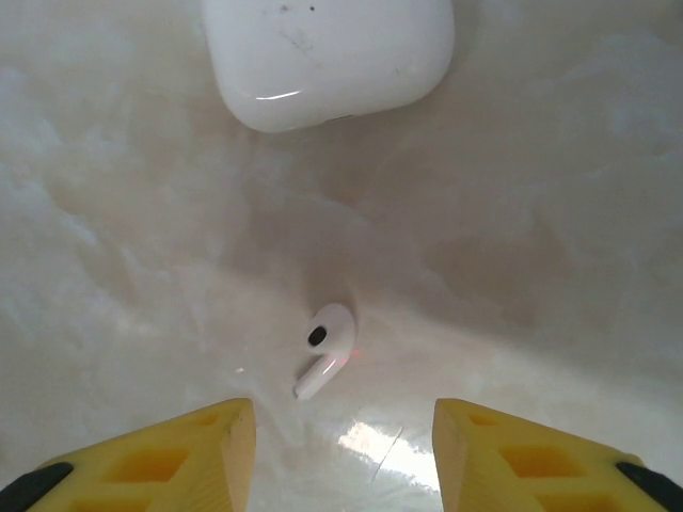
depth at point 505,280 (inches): 4
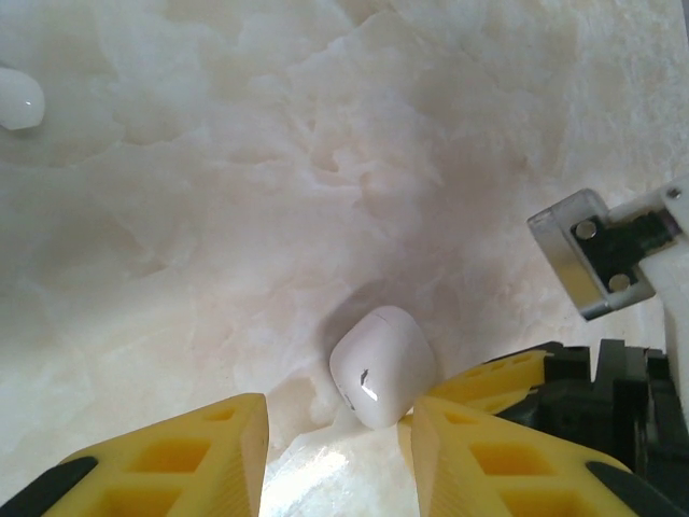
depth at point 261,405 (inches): 3
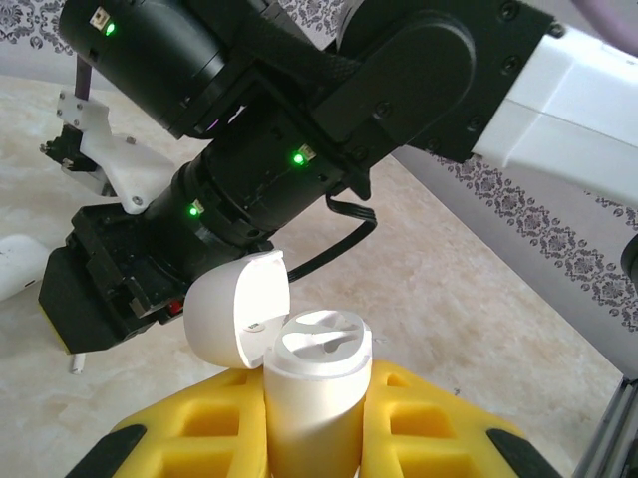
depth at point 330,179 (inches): 7
